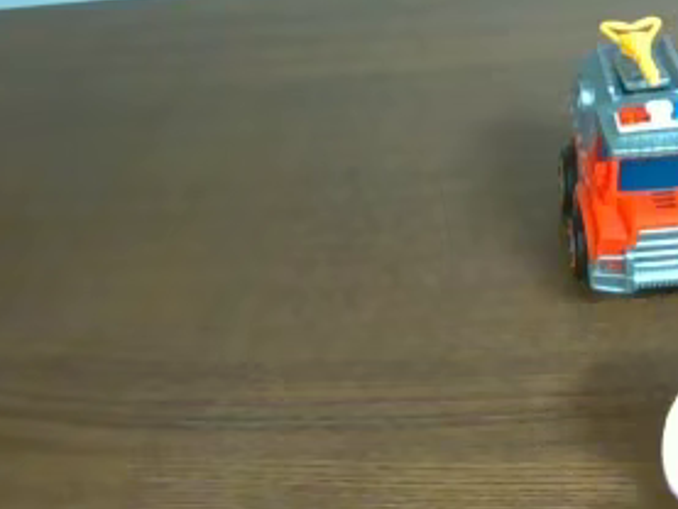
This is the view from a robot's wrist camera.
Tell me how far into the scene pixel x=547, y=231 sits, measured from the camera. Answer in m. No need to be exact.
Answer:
0.35
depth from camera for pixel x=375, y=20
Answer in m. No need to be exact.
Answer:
0.55
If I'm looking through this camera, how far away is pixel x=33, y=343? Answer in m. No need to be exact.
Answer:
0.36
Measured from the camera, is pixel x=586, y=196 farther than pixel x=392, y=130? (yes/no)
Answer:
No.
